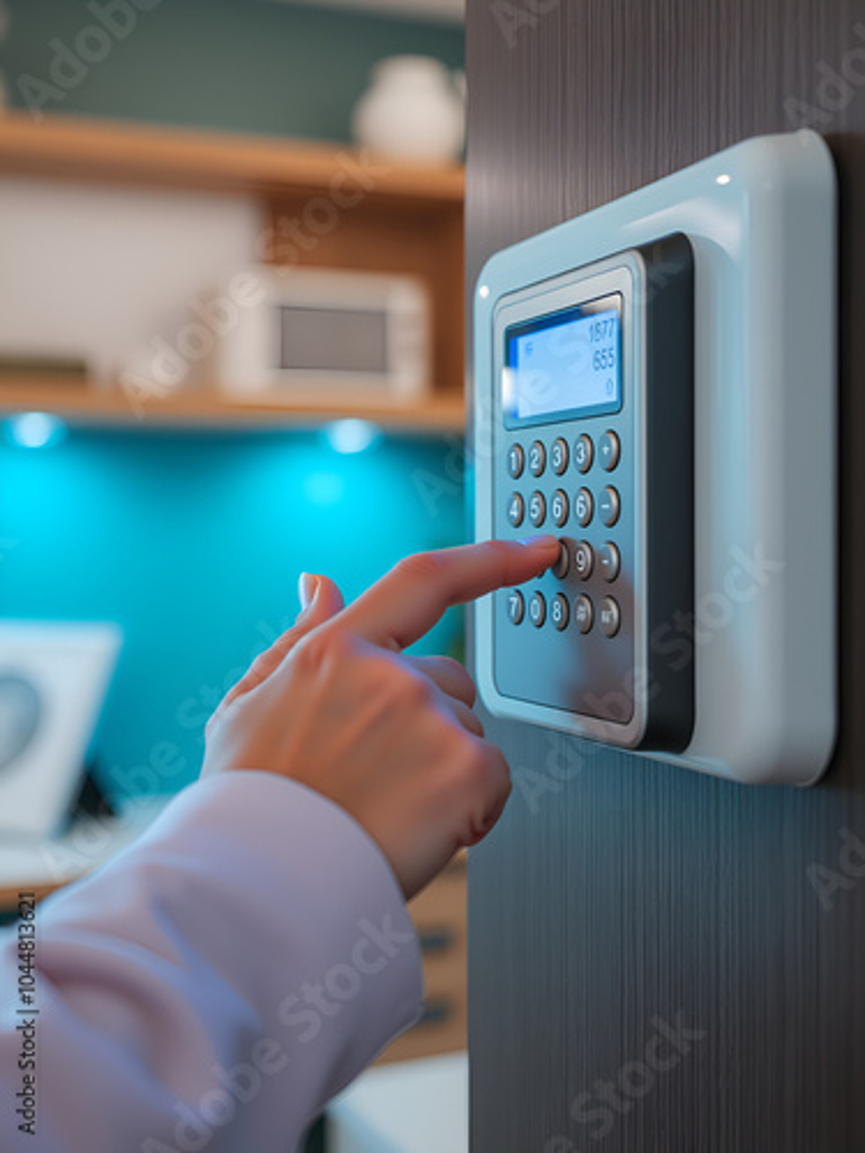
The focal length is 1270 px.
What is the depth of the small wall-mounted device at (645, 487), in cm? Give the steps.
Edge pixels: (747, 138), (743, 783)
Actual span ≈ 20.2 cm
Apparent span = √((747 − 743)² + (783 − 138)²) = 645 px
Depth = focal length × actual span / apparent span = 1270 × 20.2 / 645 = 39.8 cm
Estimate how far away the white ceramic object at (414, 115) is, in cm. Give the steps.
Edge pixels: (351, 121), (465, 121)
Actual span ≈ 23.9 cm
Apparent span = 465 − 351 = 114 px
Depth = focal length × actual span / apparent span = 1270 × 23.9 / 114 = 266.3 cm
